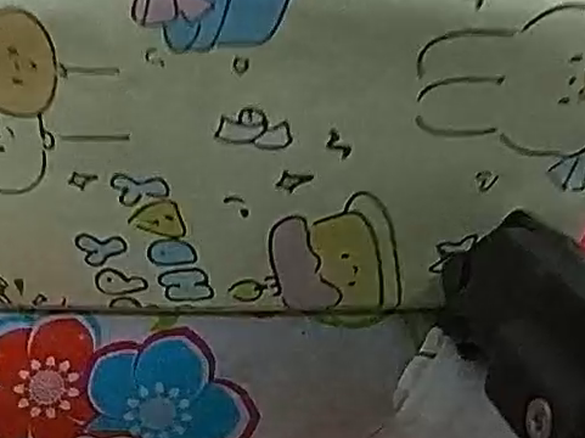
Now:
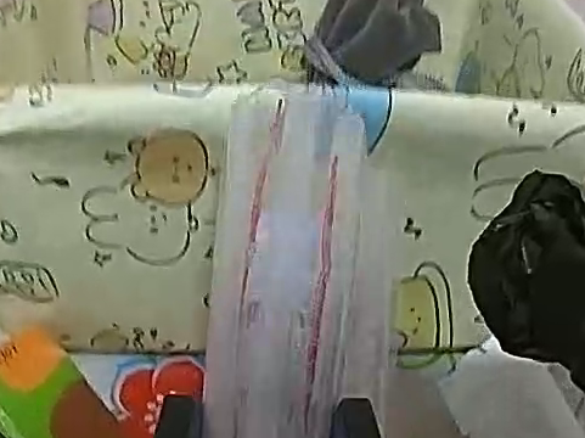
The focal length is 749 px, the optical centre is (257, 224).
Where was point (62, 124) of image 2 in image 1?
out of view
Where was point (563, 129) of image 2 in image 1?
[536, 7]
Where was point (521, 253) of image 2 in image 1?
moved
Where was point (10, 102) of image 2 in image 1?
out of view
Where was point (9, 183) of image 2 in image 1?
out of view
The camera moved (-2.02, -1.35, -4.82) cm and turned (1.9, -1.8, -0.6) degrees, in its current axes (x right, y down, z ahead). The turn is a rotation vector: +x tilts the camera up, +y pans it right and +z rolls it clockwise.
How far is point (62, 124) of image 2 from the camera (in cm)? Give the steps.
Match in image 1: out of view, so can't triangulate
Depth: about 17.2 cm
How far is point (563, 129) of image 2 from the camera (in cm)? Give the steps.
Match in image 1: (536, 7)
Lens distortion: too large to triangulate
Depth: about 18.3 cm
